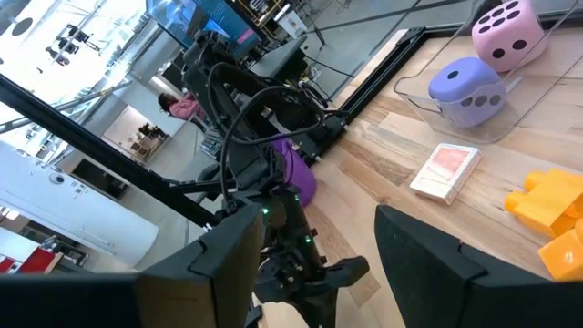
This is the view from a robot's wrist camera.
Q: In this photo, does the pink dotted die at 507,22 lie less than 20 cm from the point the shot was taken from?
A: No.
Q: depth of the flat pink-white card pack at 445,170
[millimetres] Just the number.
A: 441
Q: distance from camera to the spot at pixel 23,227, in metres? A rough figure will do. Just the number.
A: 4.14
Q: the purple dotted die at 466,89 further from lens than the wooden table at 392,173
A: No.
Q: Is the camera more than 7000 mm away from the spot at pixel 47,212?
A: No.
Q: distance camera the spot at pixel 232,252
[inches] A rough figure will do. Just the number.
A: 3
